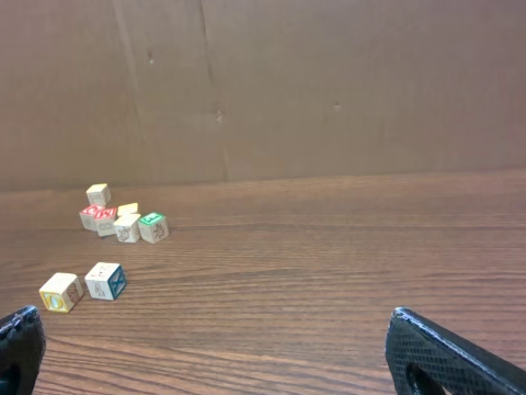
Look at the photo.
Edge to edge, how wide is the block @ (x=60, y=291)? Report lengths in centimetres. 5cm
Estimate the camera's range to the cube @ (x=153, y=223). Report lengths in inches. 19in
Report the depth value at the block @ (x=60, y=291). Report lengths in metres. 0.38m
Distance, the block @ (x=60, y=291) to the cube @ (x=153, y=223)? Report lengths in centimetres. 15cm
